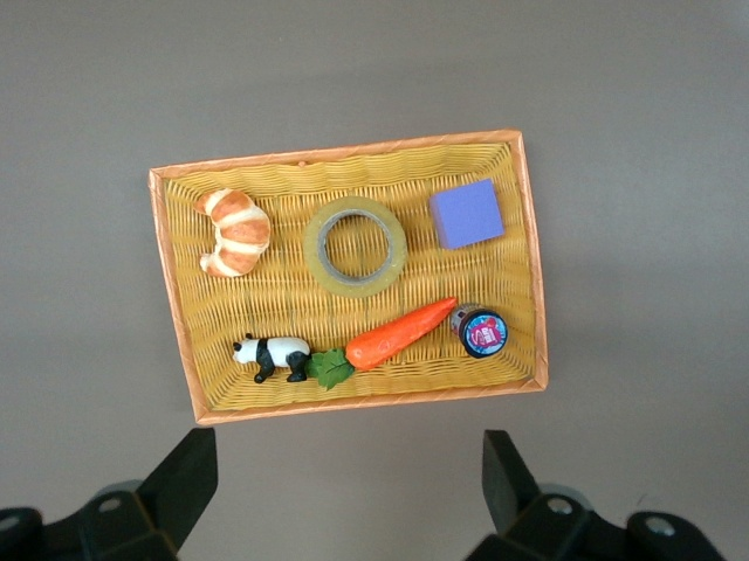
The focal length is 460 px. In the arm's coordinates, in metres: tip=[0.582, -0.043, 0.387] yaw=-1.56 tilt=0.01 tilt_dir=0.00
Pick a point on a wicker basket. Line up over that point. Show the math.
Wicker basket: pixel (276, 300)
Where the gripper would land: (370, 311)
Error right in the picture ≈ -0.113 m
Error up in the picture ≈ 0.015 m
Picture right, in the arm's axes = (cos(yaw), sin(yaw)) = (cos(-1.56), sin(-1.56)) = (0.011, -1.000)
Picture up, in the arm's axes = (-sin(yaw), cos(yaw)) = (1.000, 0.011)
Move = error right × picture right + error up × picture up = -0.113 × (0.011, -1.000) + 0.015 × (1.000, 0.011) = (0.014, 0.113) m
New position = tip + move = (0.582, -0.043) + (0.014, 0.113) = (0.596, 0.070) m
Distance to move = √(0.014² + 0.113²) = 0.114 m
Lined up to begin with (within 0.02 m)? 0.114 ≥ 0.02, so no
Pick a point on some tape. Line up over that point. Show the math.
Tape: pixel (352, 286)
Where the gripper would land: (370, 311)
Error right in the picture ≈ -0.018 m
Error up in the picture ≈ 0.034 m
Picture right, in the arm's axes = (cos(yaw), sin(yaw)) = (cos(-1.56), sin(-1.56)) = (0.011, -1.000)
Picture up, in the arm's axes = (-sin(yaw), cos(yaw)) = (1.000, 0.011)
Move = error right × picture right + error up × picture up = -0.018 × (0.011, -1.000) + 0.034 × (1.000, 0.011) = (0.034, 0.018) m
New position = tip + move = (0.582, -0.043) + (0.034, 0.018) = (0.616, -0.025) m
Distance to move = √(0.034² + 0.018²) = 0.038 m
Lined up to begin with (within 0.02 m)? 0.038 ≥ 0.02, so no
